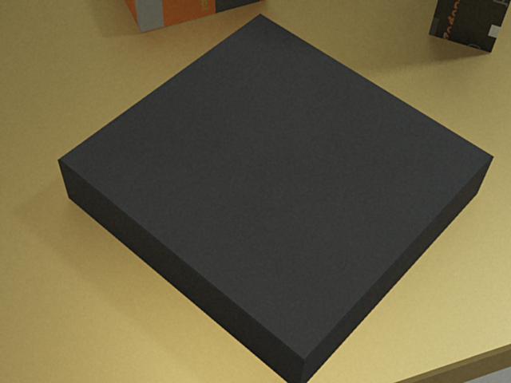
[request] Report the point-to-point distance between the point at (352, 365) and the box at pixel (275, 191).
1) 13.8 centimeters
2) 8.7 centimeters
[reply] 2
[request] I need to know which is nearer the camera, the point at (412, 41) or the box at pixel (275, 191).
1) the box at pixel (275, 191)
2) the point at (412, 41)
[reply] 1
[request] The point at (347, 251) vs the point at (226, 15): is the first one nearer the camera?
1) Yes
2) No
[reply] 1
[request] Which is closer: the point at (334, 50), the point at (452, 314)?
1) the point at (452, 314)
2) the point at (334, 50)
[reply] 1
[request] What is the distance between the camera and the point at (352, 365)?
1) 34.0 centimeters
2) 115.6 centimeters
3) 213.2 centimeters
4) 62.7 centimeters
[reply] 1
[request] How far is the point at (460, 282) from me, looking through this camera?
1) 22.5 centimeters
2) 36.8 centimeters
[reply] 2
